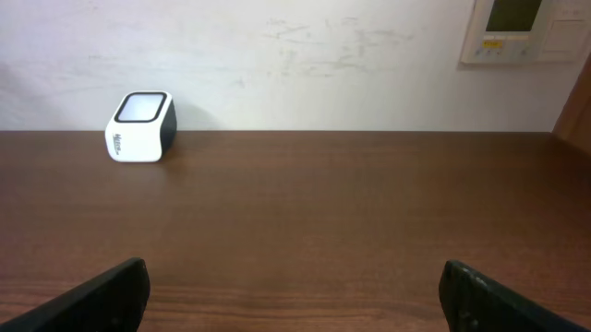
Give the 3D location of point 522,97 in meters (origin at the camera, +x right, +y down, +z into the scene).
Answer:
(0.466, -0.137, 0.602)

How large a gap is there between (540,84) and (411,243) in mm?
501

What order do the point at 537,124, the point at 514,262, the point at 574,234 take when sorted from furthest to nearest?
the point at 537,124, the point at 574,234, the point at 514,262

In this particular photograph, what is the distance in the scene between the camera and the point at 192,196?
423 millimetres

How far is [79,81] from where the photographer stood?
0.58m

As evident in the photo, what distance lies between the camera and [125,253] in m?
0.33

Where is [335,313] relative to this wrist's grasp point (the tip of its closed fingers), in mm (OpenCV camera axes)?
(38, 97, 171)

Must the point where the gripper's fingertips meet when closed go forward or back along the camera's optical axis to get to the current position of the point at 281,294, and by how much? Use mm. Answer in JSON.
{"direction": "forward", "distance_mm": 188}

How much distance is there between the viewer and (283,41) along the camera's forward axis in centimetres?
55.0

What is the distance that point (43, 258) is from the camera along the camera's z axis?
0.32m

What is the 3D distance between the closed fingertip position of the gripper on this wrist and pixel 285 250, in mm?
246

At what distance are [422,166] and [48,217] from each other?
550 millimetres

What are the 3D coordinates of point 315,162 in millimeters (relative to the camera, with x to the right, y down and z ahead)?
(38, -3, 510)

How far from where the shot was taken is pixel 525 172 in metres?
0.49

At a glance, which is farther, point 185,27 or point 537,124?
point 537,124

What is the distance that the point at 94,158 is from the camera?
1.715 ft

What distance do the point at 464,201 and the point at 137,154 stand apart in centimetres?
51.3

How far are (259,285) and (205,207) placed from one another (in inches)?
5.94

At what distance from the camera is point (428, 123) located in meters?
0.63

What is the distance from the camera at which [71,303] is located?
0.212ft

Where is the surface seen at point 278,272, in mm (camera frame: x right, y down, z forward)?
(-15, 110, 306)

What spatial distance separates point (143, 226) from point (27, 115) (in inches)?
18.77

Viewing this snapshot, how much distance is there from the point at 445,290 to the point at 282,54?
53.4 centimetres

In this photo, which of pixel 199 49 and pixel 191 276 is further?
pixel 199 49

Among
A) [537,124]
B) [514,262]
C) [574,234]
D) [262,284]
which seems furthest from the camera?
[537,124]

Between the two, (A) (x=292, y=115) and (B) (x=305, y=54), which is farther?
(A) (x=292, y=115)

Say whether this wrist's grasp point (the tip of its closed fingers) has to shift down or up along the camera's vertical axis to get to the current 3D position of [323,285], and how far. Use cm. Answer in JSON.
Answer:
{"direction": "down", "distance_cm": 8.3}
